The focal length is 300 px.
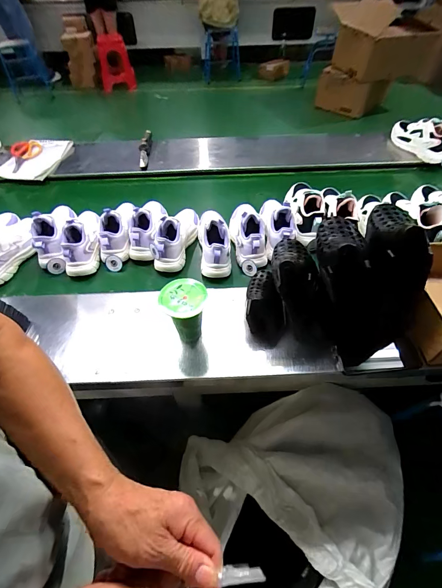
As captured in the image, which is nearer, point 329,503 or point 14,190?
point 329,503

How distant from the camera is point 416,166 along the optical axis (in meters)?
1.106

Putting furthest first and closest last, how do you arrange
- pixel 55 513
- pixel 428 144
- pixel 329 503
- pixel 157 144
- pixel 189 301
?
1. pixel 157 144
2. pixel 428 144
3. pixel 329 503
4. pixel 189 301
5. pixel 55 513

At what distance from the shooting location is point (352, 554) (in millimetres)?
825

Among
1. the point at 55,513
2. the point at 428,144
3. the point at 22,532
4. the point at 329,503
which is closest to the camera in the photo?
the point at 22,532

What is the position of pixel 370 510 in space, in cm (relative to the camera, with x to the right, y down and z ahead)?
(41.6, 60.3, 84.9)

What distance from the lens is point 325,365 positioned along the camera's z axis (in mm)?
631

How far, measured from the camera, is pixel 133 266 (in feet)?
2.819

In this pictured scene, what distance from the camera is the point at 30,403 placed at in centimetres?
30.7

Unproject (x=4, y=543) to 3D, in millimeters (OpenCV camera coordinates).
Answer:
(-175, 201, 245)

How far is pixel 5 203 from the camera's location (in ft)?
3.935

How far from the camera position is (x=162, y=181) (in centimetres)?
114.8

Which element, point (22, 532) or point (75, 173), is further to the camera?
point (75, 173)

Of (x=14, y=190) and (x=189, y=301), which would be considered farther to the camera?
(x=14, y=190)

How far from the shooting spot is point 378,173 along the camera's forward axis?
113.9 cm

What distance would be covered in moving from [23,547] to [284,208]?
776mm

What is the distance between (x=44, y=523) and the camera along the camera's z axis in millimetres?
284

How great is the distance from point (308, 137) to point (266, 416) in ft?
3.408

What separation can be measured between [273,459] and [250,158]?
1071mm

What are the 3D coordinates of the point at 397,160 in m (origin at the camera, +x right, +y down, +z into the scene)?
(0.644, -0.487, 1.111)

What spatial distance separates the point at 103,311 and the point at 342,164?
0.977m

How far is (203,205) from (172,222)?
0.385 meters

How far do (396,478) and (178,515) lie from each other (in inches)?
33.00
